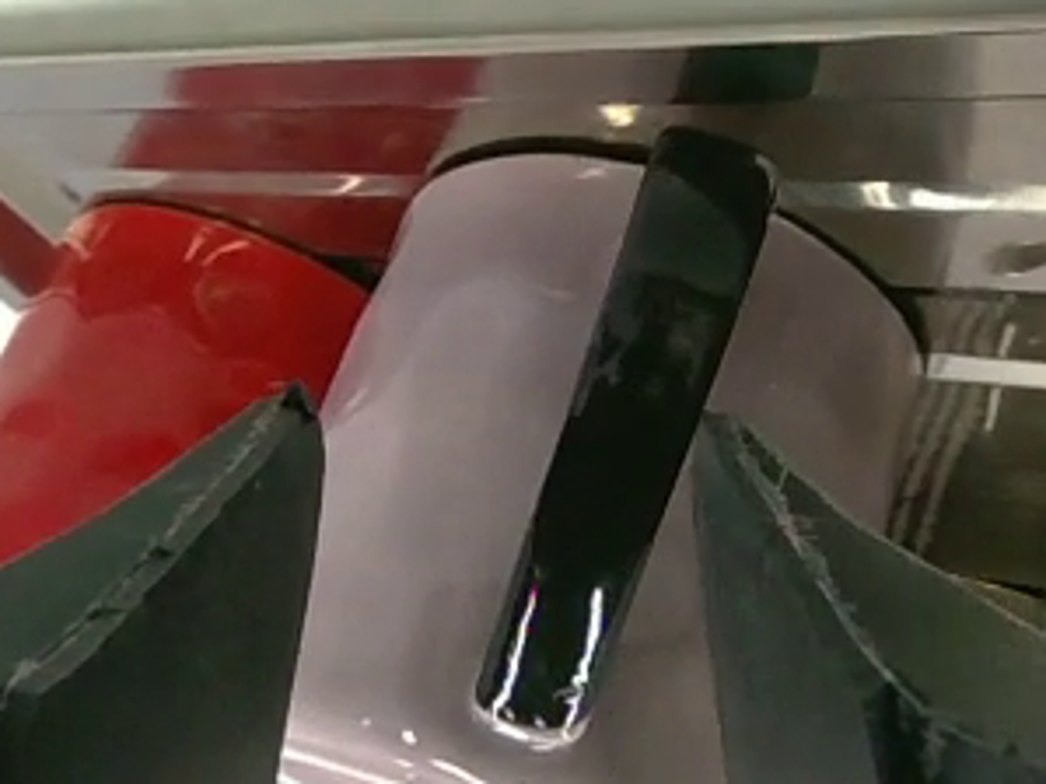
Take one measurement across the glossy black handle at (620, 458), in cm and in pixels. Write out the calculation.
True size ≈ 7.4 cm
Opposite edges: (528, 743), (724, 141)
Size in pixels = √((724 − 528)² + (743 − 141)²) = 633 px
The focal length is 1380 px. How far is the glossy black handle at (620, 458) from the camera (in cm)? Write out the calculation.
Depth = focal length × true size ÷ size in pixels = 1380 × 7.4 ÷ 633 = 16.1 cm
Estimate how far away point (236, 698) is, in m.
0.114
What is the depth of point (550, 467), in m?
0.156
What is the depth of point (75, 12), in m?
0.214
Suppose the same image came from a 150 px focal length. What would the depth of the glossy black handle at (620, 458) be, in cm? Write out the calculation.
Depth = focal length × true size ÷ size in pixels = 150 × 7.4 ÷ 633 = 1.8 cm
